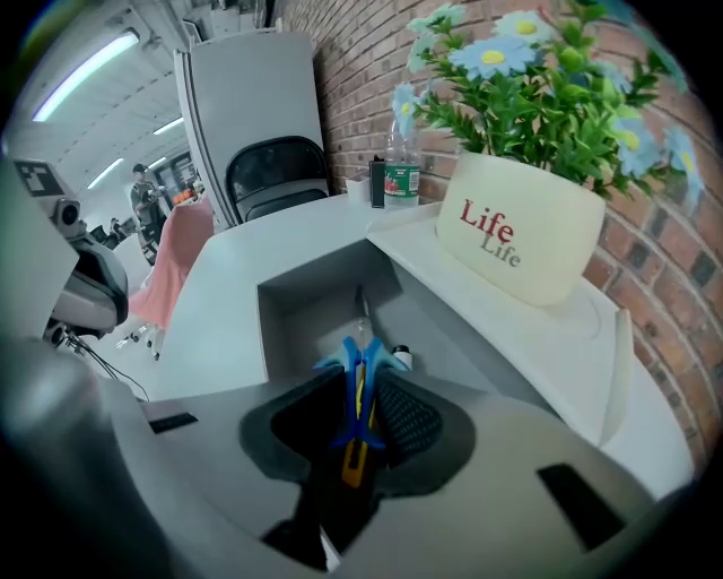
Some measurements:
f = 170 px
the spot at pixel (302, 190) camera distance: 70 cm
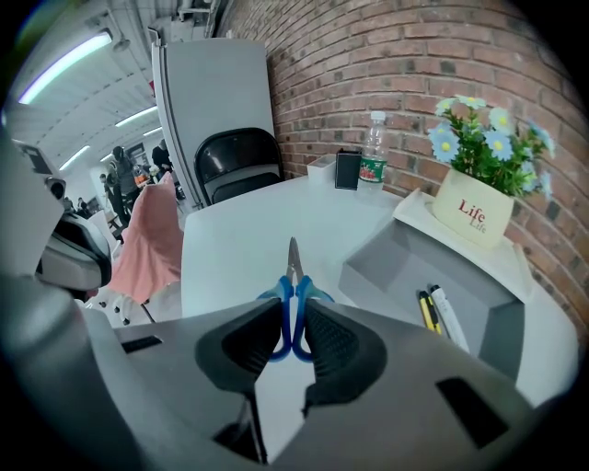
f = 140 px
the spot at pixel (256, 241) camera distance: 27 cm
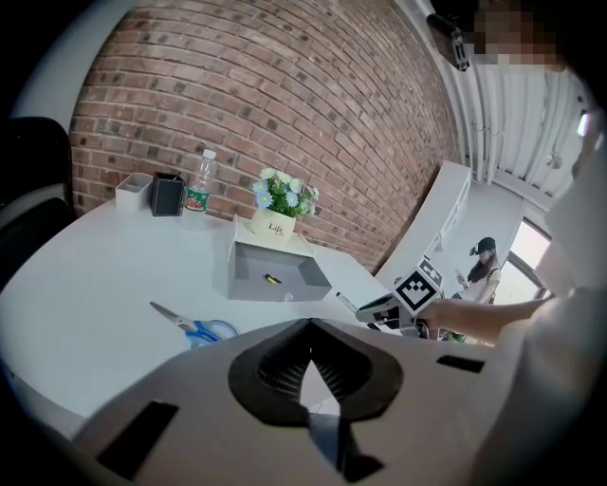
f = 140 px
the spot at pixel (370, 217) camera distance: 93 cm
